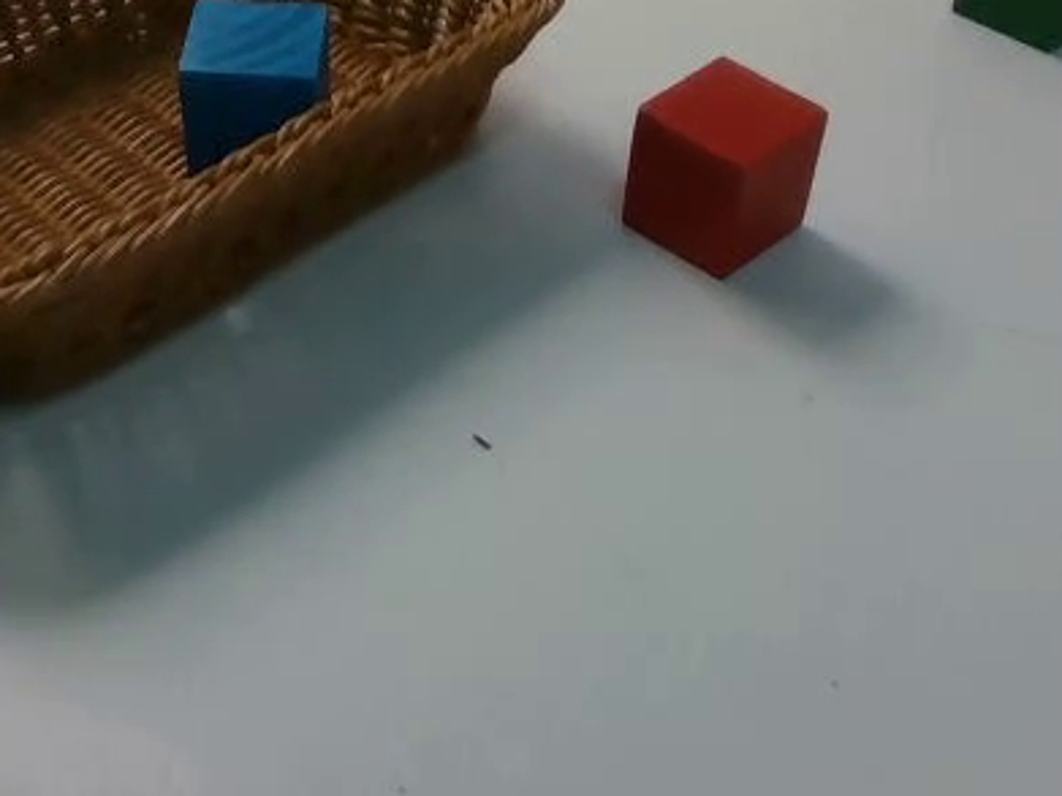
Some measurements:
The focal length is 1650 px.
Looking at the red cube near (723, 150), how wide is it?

7.3 cm

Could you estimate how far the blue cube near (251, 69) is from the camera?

58.6 cm

